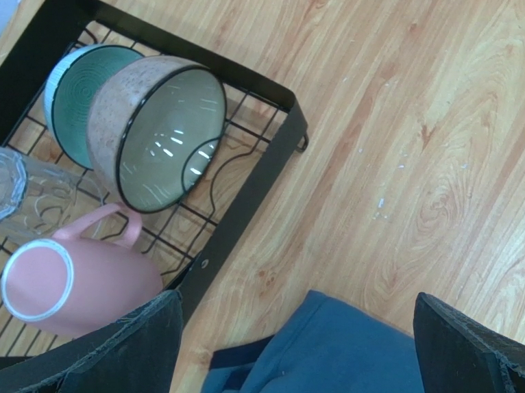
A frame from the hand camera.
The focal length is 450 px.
- Suppose the picture is rotated 270 degrees counterclockwise. Is the pink mug then in the top or bottom half?
- top
- If a rail moved the gripper sideways until it reached the pink mug, would it carry the gripper left or right in the camera image?
- left
